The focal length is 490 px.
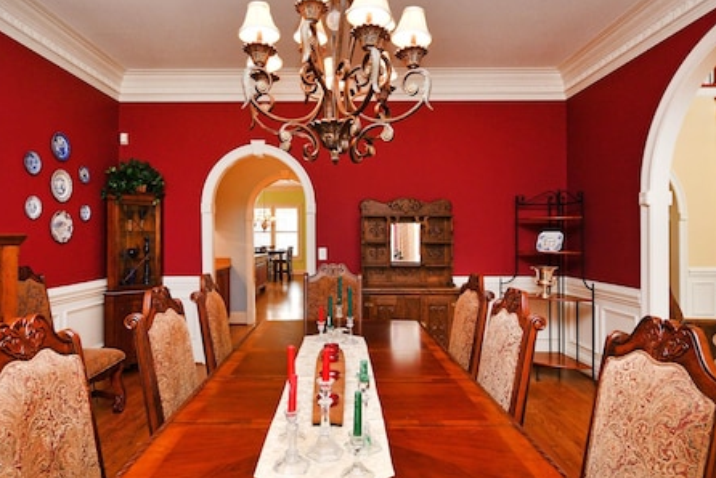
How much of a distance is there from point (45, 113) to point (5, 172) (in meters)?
0.68

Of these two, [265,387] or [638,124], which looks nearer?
[265,387]

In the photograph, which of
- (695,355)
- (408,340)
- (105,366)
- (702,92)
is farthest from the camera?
(702,92)

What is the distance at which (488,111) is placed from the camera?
4.98 metres

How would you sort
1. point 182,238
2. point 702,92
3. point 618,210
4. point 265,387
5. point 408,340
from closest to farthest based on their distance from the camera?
point 265,387 → point 408,340 → point 618,210 → point 182,238 → point 702,92

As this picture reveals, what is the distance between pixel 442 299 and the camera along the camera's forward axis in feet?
15.2

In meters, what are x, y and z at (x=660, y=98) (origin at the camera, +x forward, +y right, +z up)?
(3.53, 2.20, 1.02)

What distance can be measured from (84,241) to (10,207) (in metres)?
0.97

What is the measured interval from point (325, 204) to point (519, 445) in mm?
3802

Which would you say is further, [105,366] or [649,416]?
[105,366]

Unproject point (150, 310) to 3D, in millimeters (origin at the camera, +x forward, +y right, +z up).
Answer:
(1954, -833, -284)

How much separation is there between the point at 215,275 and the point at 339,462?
4600mm

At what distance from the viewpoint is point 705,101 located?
639 cm

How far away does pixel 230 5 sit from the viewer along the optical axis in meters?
3.42

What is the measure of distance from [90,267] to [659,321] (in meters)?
4.42

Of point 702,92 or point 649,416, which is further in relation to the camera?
point 702,92

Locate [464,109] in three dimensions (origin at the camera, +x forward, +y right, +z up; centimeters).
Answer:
(498, 110, 133)

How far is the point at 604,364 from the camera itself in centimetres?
152

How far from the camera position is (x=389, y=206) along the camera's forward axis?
4.84 m

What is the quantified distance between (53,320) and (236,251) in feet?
12.6

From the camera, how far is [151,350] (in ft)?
6.06

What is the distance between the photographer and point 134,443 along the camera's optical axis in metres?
3.15

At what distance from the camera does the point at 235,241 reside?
300 inches
